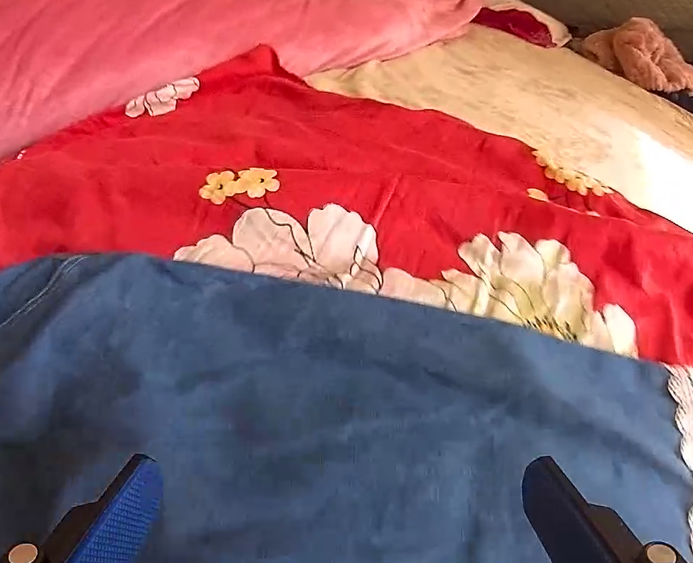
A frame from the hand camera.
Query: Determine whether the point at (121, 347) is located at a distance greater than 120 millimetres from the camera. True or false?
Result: True
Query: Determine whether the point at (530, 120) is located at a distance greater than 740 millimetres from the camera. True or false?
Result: False
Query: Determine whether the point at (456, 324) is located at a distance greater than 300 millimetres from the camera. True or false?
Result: False
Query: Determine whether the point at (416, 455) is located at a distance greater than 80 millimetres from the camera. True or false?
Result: True
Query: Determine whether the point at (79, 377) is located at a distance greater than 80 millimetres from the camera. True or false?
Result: True
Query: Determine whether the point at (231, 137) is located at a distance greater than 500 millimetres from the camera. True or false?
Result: False
